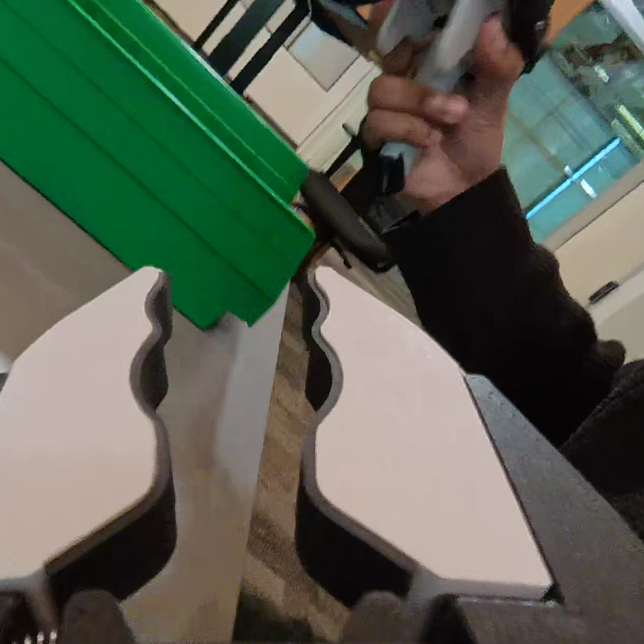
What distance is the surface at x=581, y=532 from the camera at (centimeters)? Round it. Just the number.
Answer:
7
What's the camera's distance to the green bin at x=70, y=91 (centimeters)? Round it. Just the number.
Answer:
29
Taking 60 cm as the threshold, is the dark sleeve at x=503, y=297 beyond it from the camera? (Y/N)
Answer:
N
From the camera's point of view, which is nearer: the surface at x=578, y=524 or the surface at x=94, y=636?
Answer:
surface at x=94, y=636
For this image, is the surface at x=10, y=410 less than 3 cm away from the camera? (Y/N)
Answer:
N
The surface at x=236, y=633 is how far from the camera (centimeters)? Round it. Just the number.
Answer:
96
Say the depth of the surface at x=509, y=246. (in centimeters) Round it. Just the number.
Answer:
40
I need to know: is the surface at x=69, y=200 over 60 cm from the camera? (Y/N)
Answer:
N
